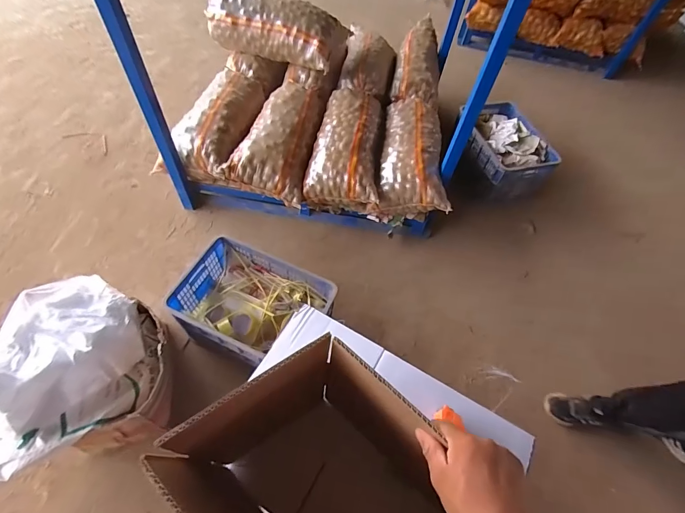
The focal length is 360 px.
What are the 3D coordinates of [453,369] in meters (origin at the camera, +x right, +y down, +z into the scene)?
(0.456, 0.466, 1.473)

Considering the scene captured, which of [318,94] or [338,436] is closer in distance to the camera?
[338,436]

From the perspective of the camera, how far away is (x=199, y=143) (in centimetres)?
158.0

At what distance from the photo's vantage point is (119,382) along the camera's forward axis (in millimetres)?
1159

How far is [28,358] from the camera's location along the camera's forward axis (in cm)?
103.5

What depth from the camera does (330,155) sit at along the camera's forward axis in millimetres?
1602

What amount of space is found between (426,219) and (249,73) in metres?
1.224

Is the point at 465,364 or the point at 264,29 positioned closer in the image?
the point at 465,364

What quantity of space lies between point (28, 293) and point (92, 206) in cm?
85.8

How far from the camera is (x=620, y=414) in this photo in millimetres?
1232

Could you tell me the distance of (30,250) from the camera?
1619mm

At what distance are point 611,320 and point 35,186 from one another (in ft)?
10.188

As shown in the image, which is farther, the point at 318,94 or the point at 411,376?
the point at 318,94

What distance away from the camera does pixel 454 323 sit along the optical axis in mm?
1621

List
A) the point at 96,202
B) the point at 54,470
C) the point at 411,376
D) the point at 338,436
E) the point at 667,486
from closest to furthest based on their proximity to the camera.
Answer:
the point at 338,436, the point at 411,376, the point at 54,470, the point at 667,486, the point at 96,202

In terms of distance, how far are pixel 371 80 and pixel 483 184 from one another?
0.849 m

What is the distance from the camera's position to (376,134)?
176.2 centimetres

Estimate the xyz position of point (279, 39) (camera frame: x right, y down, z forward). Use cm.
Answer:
(-31.5, -108.8, 179.6)

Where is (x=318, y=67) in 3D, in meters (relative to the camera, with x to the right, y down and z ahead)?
(-0.121, -0.953, 1.799)

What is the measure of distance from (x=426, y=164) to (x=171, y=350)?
4.296 feet

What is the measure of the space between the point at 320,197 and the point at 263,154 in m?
0.311

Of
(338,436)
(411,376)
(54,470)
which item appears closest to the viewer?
(338,436)

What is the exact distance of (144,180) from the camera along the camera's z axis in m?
1.907
